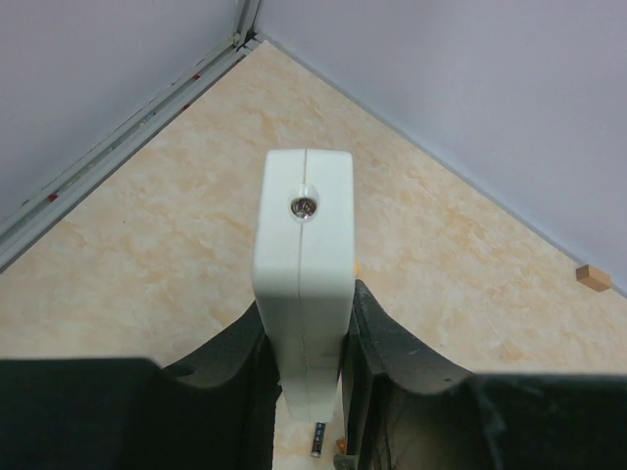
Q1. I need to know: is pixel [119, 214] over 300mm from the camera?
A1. yes

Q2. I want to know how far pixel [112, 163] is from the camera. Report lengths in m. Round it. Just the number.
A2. 0.50

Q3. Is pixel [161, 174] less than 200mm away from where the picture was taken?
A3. no

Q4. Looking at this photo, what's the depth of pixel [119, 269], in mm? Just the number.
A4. 444

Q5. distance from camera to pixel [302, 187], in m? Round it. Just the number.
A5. 0.09

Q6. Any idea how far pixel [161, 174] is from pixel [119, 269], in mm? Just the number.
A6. 131

